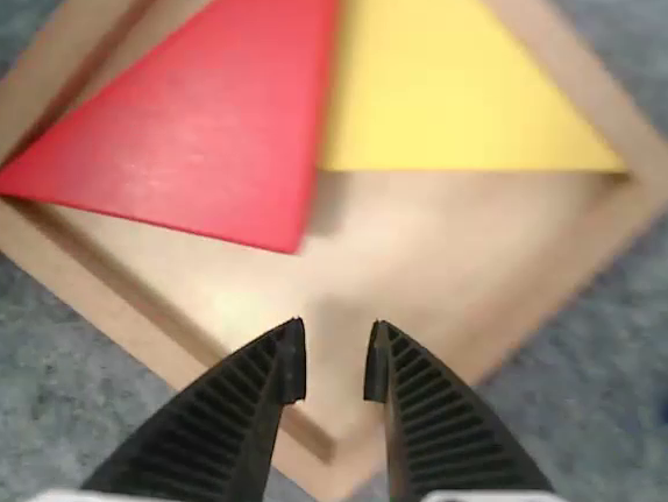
[INFO] the red triangle at x=207, y=126 depth: 10.6 cm
[INFO] the point at x=40, y=98 camera distance: 11.0 cm
[INFO] measured distance the red triangle at x=207, y=126 to the point at x=416, y=450: 7.3 cm
[INFO] the point at x=342, y=177–the point at x=535, y=216 distance: 4.8 cm
